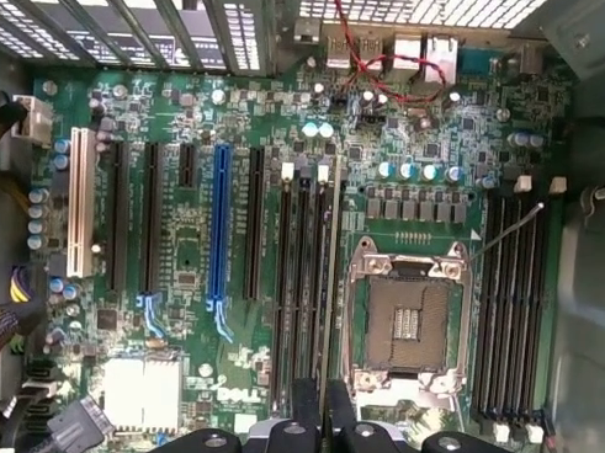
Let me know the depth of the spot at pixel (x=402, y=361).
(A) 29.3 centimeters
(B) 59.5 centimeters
(A) 29.3 centimeters
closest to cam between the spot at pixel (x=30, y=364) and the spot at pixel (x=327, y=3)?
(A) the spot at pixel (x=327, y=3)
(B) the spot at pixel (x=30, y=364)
(A) the spot at pixel (x=327, y=3)
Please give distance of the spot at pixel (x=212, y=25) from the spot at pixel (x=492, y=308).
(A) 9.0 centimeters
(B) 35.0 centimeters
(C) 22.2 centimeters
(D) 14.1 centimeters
(C) 22.2 centimeters
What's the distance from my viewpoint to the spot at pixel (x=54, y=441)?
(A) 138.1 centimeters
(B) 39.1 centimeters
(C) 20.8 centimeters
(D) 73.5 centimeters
(C) 20.8 centimeters
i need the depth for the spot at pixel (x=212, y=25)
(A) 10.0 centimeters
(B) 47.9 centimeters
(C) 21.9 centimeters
(C) 21.9 centimeters
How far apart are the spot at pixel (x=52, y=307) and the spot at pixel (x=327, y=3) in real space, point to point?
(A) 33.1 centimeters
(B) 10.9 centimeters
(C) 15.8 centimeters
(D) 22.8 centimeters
(D) 22.8 centimeters
